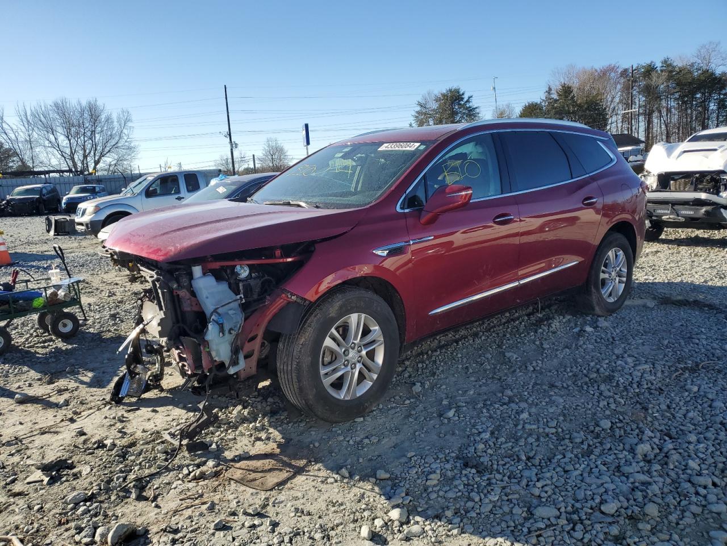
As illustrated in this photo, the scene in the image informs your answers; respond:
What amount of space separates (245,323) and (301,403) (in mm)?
604

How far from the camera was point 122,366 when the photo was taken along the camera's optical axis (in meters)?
4.68

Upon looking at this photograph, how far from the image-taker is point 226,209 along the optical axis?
12.4ft

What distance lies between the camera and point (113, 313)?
21.1 feet

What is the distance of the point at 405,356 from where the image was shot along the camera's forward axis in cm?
446

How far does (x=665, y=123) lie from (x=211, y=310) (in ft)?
214

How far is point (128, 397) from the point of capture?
3953 millimetres

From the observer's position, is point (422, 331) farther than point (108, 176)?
No

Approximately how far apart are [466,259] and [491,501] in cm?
179

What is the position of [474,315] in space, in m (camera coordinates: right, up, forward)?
(0.88, -0.34, 4.13)

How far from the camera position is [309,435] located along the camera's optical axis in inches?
131

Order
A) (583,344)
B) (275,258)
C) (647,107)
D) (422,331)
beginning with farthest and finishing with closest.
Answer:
(647,107)
(583,344)
(422,331)
(275,258)

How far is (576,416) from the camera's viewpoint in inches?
134

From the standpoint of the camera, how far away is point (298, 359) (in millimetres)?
3113

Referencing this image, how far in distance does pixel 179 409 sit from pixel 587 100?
56.7 m

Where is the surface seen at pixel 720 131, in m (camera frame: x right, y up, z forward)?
(6.75, 2.67, 9.80)

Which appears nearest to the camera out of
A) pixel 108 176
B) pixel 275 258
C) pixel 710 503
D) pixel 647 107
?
pixel 710 503

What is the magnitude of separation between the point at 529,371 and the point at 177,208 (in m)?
3.04

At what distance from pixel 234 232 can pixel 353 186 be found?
1.19 metres

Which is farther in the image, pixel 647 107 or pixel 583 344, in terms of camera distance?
pixel 647 107

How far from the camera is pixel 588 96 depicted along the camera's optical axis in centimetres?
5397

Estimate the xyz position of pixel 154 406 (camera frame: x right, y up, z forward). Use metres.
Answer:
(-1.55, -0.99, 3.86)

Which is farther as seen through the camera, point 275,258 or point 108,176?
point 108,176
